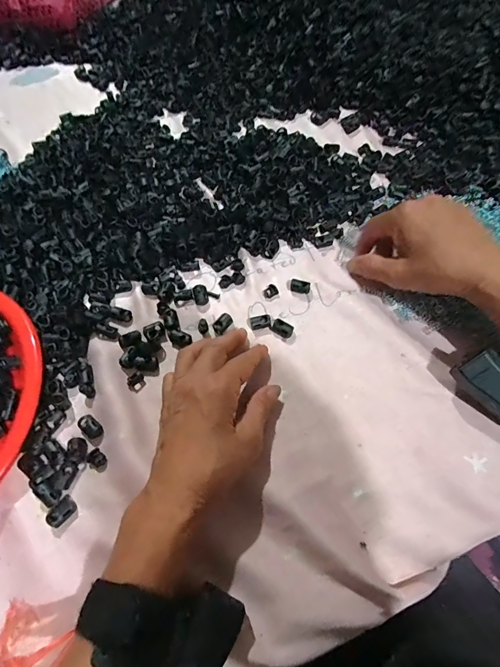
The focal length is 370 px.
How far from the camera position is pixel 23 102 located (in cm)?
55.4

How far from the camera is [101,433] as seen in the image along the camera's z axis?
31.3 centimetres

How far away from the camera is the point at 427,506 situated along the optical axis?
272mm

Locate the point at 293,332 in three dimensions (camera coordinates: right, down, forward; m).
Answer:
(0.042, -0.001, 0.353)

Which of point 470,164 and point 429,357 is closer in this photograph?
point 429,357

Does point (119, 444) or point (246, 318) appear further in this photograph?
point (246, 318)

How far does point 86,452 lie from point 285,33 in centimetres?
58.7

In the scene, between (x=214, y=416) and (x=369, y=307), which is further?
(x=369, y=307)

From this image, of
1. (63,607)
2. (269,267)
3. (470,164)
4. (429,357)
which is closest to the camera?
(63,607)

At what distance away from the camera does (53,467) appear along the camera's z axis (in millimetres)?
295

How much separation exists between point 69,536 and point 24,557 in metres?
0.033

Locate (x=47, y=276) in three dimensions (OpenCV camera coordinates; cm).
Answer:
(-20.7, -5.8, 37.4)

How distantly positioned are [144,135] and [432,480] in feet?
1.691

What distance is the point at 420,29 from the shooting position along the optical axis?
22.22 inches

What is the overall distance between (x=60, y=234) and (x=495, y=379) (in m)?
0.430

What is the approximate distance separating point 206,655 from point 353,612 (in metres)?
0.102

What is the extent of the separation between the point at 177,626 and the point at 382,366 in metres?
0.241

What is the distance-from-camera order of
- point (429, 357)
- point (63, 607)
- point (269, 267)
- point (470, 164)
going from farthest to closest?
point (470, 164) → point (269, 267) → point (429, 357) → point (63, 607)

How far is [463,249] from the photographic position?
0.295m

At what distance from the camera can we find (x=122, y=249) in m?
0.376

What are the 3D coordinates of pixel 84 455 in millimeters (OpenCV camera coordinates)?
(-137, 101, 304)

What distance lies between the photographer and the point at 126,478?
0.291m

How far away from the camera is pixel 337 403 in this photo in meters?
0.314
